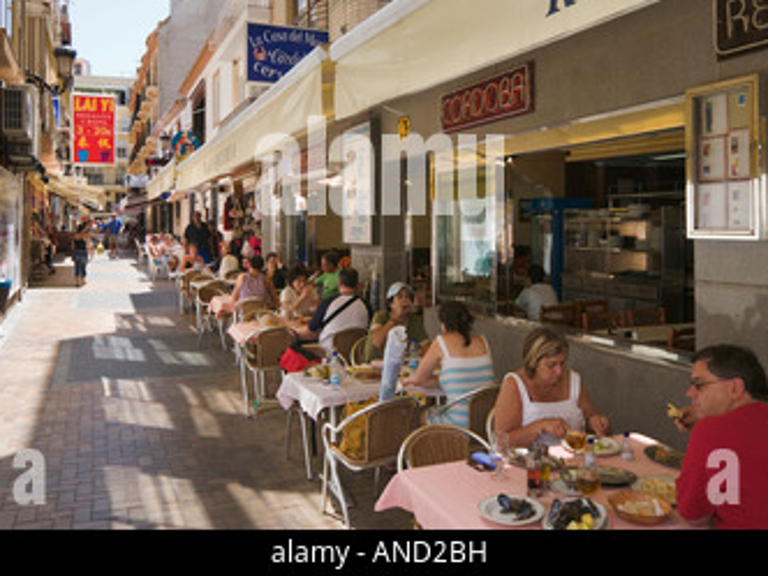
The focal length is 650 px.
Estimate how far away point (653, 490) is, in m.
3.104
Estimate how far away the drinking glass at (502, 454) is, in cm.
356.3
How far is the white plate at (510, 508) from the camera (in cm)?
281.9
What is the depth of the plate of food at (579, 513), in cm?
275.4
